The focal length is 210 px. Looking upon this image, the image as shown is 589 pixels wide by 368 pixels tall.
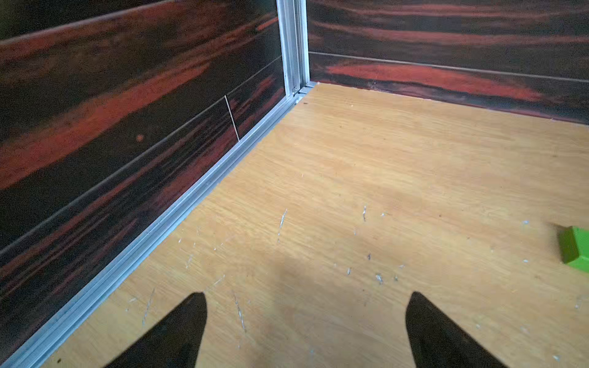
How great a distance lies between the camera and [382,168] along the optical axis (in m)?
0.251

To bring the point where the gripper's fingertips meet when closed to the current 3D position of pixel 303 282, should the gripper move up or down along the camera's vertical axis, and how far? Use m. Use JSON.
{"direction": "down", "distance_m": 0.025}

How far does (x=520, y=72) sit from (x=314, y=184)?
326 mm

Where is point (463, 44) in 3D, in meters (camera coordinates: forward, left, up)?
(0.291, -0.228, 0.187)

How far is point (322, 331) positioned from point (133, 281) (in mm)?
170

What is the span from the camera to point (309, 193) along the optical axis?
0.767 ft

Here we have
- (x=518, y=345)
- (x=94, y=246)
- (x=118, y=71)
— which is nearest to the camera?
(x=518, y=345)

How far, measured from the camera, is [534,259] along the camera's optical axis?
0.171 meters

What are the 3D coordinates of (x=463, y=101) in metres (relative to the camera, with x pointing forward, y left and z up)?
(0.334, -0.262, 0.129)

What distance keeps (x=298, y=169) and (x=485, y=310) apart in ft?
0.674

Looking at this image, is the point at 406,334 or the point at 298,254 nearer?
the point at 406,334

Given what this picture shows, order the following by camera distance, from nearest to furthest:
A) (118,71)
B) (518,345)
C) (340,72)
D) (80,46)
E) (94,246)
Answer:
1. (518,345)
2. (80,46)
3. (118,71)
4. (94,246)
5. (340,72)

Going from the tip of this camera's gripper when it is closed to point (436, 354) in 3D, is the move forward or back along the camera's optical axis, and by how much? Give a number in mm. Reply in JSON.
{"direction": "back", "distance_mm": 22}

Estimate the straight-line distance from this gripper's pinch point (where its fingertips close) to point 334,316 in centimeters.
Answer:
7.6

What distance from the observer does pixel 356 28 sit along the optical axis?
333mm

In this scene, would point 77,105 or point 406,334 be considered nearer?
point 406,334

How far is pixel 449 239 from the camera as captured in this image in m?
0.187

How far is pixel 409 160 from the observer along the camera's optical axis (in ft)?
0.843

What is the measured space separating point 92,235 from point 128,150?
90mm

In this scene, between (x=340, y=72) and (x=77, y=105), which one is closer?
(x=77, y=105)

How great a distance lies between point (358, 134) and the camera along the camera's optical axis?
300 millimetres

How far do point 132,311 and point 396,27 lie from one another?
1.467ft

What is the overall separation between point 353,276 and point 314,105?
0.924 ft

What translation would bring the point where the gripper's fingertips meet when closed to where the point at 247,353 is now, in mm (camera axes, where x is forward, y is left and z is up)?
(49, 38, -59)

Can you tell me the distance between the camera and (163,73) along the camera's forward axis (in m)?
0.225

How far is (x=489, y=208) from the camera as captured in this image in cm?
20.5

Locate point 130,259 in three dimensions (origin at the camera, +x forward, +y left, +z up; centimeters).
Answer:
(21.9, 18.2, -7.3)
